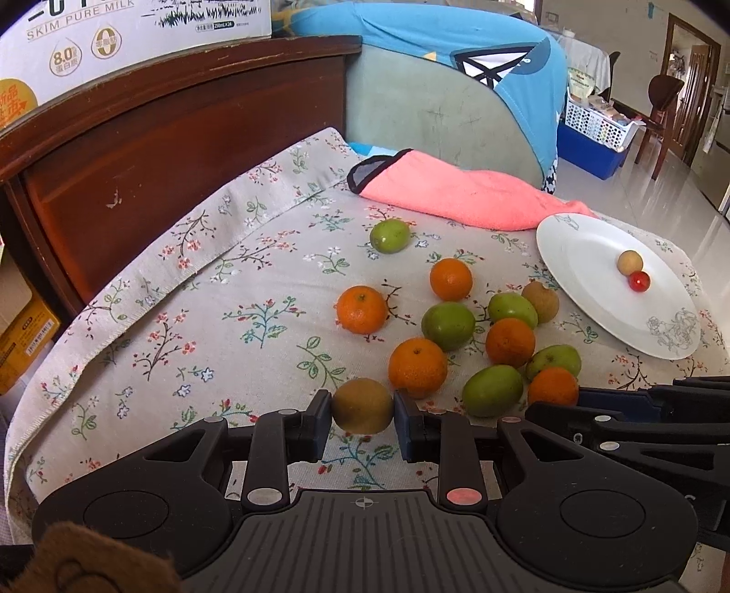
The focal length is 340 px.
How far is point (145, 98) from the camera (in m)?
0.181
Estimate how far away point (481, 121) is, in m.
0.404
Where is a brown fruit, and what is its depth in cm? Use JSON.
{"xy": [362, 404], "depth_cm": 13.8}
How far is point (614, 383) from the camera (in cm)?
19.6
